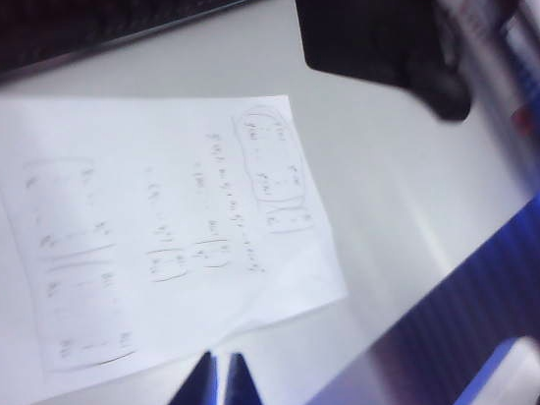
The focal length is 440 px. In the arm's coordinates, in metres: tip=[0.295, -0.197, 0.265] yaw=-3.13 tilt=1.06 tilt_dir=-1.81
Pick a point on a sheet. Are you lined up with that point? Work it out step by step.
Sheet: pixel (139, 229)
Going straight down, the gripper lands at: (93, 399)
Offset right in the picture ≈ 0.010 m
Offset up in the picture ≈ 0.116 m
Picture right, in the arm's axes = (cos(yaw), sin(yaw)) = (cos(-3.13), sin(-3.13)) = (-1.000, -0.012)
Picture up, in the arm's axes = (-sin(yaw), cos(yaw)) = (0.012, -1.000)
Move = offset right × picture right + offset up × picture up = 0.010 × (-1.000, -0.012) + 0.116 × (0.012, -1.000) = (-0.009, -0.116) m
Target = tip + move = (0.295, -0.197) + (-0.009, -0.116) = (0.286, -0.313) m
Distance to move = √((-0.009)² + (-0.116)²) = 0.116 m
Lined up (within 0.02 m)? 0.116 ≥ 0.02, so no
